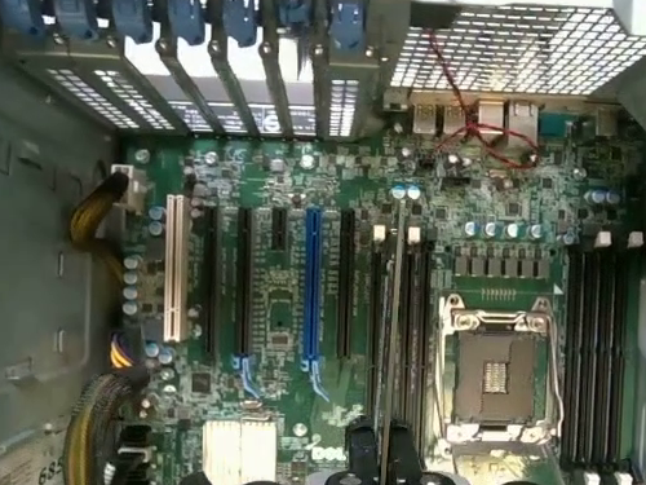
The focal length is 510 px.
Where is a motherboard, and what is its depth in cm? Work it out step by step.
Pixel: (312, 283)
Opposite edges: (122, 327), (566, 302)
Apparent span = √((566 − 122)² + (327 − 302)²) = 445 px
True span ≈ 27.6 cm
Depth = focal length × true span ÷ apparent span = 510 × 27.6 ÷ 445 = 31.6 cm
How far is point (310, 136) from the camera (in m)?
0.308
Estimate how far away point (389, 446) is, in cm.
13.9
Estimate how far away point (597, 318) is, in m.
0.321
